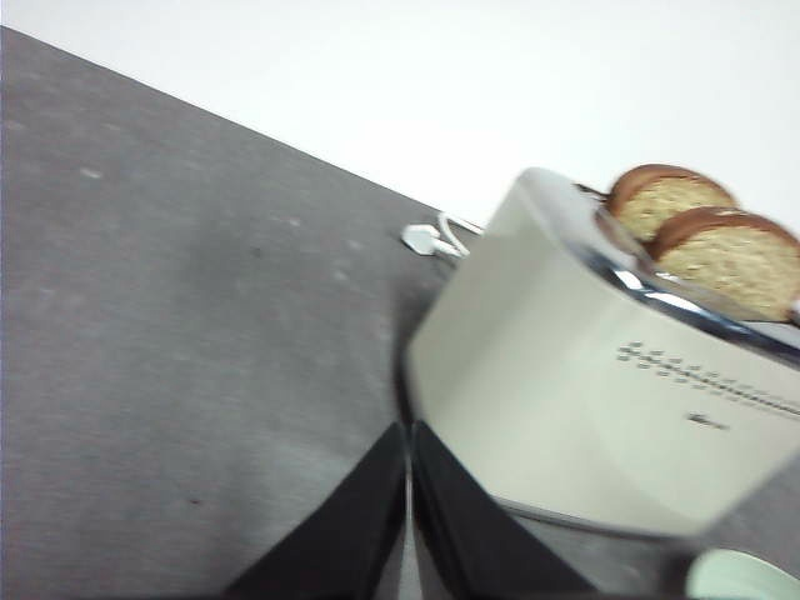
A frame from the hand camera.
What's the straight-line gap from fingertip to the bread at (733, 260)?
About 266mm.
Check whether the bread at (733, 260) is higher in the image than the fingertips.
Yes.
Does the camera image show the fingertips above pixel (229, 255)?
No.
